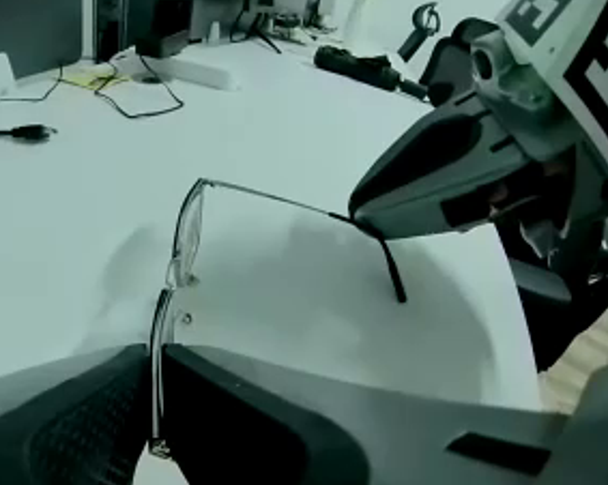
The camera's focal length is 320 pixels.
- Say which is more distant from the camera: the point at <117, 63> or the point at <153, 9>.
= point at <153, 9>
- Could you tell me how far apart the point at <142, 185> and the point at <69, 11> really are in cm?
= 33.4
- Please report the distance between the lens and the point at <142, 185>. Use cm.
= 22.9
